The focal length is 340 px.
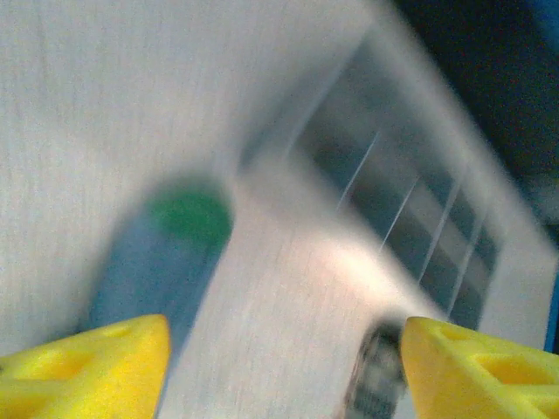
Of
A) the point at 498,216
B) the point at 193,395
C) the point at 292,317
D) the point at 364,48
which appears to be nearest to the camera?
the point at 193,395

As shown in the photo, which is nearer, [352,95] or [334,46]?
[352,95]

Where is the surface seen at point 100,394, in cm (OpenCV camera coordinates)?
(-3.3, 3.4, 6.1)

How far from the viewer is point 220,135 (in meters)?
0.295

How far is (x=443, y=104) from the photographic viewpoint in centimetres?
50.2

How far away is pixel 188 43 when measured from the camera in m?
0.283

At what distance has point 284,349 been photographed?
0.321 meters

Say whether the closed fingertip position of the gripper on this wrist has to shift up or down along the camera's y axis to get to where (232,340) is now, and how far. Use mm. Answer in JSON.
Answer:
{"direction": "down", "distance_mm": 79}

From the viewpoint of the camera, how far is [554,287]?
73.8cm

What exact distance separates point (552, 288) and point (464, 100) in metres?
0.471

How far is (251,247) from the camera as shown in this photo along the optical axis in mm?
307

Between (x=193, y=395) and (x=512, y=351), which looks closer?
(x=512, y=351)

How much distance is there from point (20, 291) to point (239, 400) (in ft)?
0.622

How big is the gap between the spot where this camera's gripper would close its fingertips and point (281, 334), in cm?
24.3

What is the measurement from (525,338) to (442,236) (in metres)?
0.441

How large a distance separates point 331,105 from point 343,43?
162 mm

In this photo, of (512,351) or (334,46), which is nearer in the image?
(512,351)

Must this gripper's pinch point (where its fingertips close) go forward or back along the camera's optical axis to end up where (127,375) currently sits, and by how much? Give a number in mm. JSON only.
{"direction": "back", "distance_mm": 22}

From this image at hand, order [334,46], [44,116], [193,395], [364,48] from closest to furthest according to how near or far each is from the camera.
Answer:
1. [44,116]
2. [193,395]
3. [364,48]
4. [334,46]

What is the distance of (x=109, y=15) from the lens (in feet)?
0.819

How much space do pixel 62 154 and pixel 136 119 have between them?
0.057 metres

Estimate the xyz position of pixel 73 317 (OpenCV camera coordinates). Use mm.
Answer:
(-139, 73, 227)

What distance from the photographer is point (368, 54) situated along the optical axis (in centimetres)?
29.8

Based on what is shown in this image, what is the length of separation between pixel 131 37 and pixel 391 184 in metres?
0.249

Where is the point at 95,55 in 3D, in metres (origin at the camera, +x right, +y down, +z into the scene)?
(-0.133, -0.111, 0.243)

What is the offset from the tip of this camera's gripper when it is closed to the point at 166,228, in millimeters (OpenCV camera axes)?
(-88, -19, 168)

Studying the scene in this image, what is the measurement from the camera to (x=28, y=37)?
221mm
